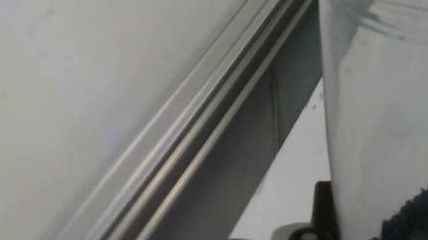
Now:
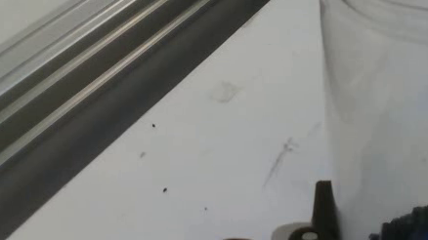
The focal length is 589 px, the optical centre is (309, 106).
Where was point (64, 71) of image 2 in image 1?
out of view
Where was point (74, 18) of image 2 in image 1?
[98, 202]
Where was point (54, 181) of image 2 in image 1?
out of view
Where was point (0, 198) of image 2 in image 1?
out of view
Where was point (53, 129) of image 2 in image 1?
out of view
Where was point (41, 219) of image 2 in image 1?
out of view
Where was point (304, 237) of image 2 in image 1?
on the gripper
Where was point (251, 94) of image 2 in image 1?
out of view
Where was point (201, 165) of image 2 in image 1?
out of view
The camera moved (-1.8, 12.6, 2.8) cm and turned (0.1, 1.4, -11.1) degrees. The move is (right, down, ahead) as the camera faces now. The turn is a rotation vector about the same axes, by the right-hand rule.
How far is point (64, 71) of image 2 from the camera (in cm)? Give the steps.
Match in image 1: out of view, so can't triangulate
Depth ≈ 47.7 cm
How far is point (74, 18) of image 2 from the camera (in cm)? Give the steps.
Match in image 1: (98, 202)
Lens distortion: small
With the camera's turn undone = (98, 202) rotated by (-0.1, -1.4, 11.1) degrees = (67, 160)
Shift in y = 160 − 18 = 142 px
Pixels from centre = 160 − 106 = 54 px
Depth = (focal length × move down − pixels from centre × move ahead) ÷ shift = (589 × 12.6 − 54 × 2.8) ÷ 142 = (7421.4 − 151.2) ÷ 142 = 7270.2 ÷ 142 = 51.2 cm
